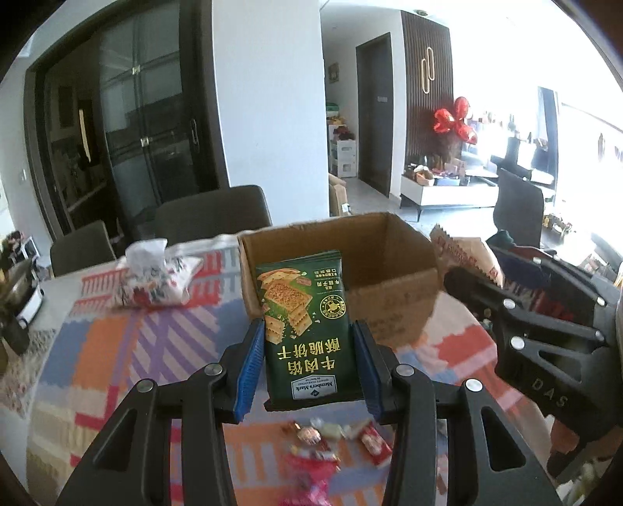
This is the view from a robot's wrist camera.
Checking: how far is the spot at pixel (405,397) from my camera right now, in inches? 2.7 in
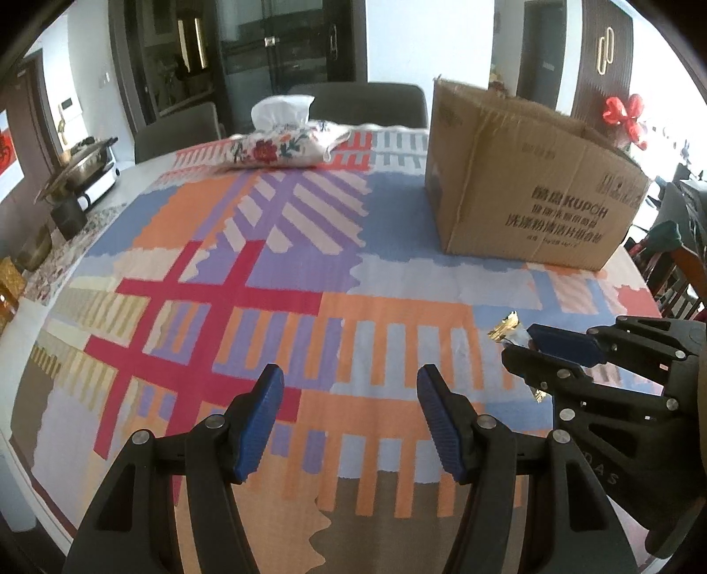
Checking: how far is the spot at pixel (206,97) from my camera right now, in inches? 68.6 in
